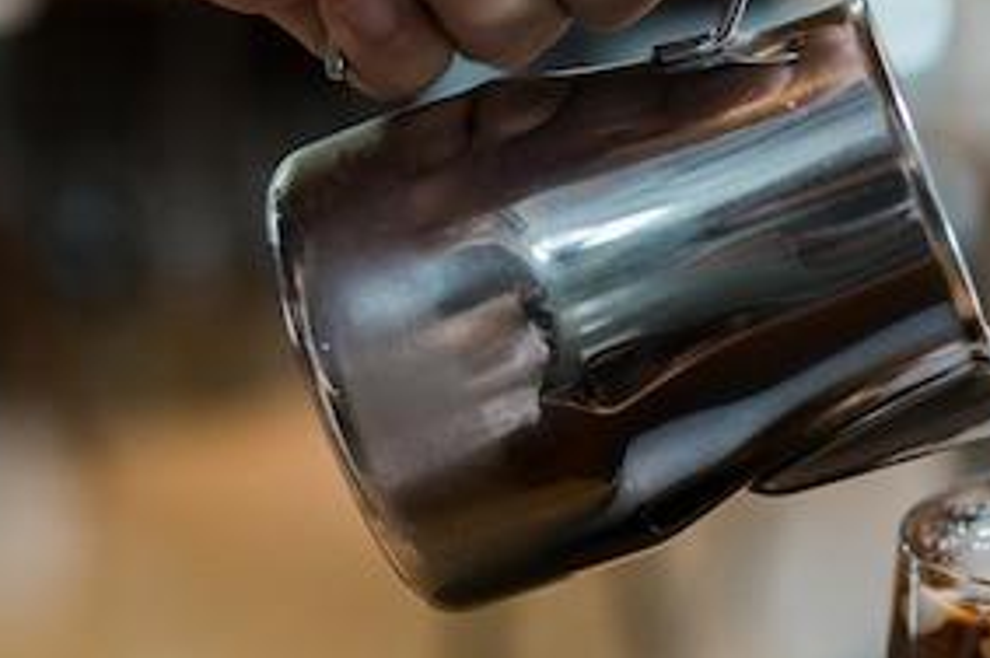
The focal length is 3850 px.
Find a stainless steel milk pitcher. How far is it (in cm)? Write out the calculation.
Pixel: (627, 299)
Endpoints: (313, 369), (942, 229)
Size in pixels = sqrt((942 - 313)**2 + (369 - 229)**2) = 644 px
True size ~ 10.4 cm
Distance from the camera = focal length * true size / size in pixels = 3850 * 10.4 / 644 = 62.2 cm
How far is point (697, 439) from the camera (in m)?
0.630
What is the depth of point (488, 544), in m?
0.635
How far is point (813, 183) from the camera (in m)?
0.620
